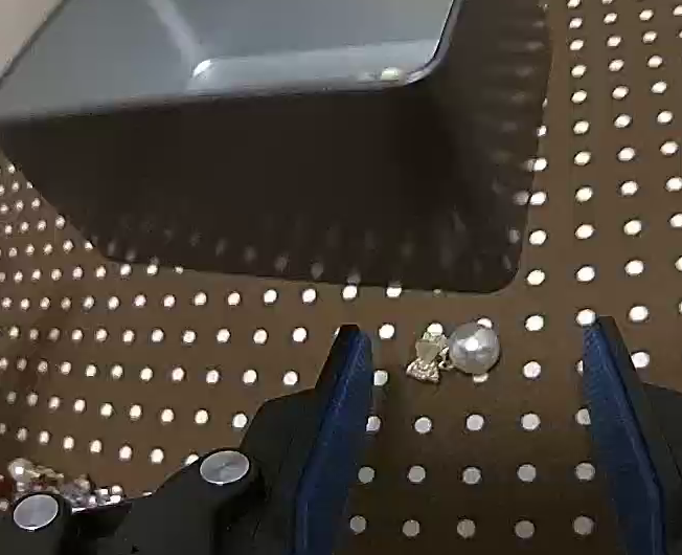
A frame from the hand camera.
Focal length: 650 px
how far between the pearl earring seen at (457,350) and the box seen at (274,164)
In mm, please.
roughly 56 millimeters
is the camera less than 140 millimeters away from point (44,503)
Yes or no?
yes
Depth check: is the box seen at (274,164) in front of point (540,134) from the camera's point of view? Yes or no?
yes
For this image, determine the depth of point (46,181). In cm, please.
roughly 17.7 centimeters
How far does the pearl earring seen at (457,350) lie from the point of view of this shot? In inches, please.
roughly 5.5 inches
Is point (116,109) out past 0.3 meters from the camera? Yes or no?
no
